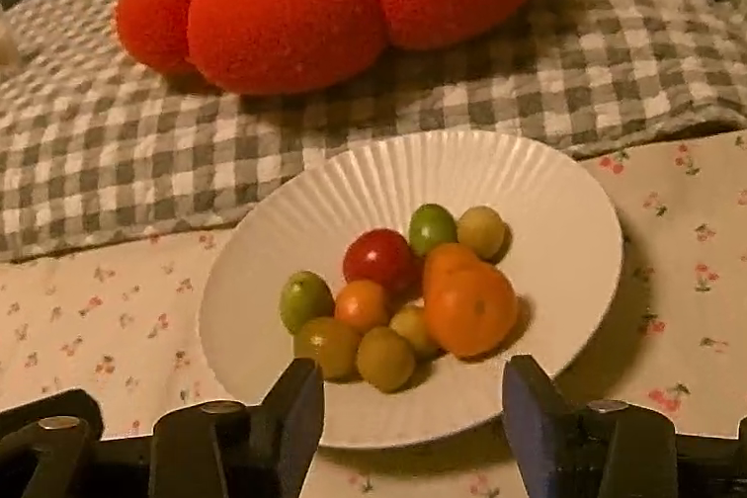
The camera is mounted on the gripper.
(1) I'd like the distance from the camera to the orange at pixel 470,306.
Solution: About 12.4 inches
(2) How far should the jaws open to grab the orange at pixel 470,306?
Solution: About 1.6 inches
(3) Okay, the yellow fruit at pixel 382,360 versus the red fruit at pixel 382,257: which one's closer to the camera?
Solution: The yellow fruit
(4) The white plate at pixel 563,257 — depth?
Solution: About 13.8 inches
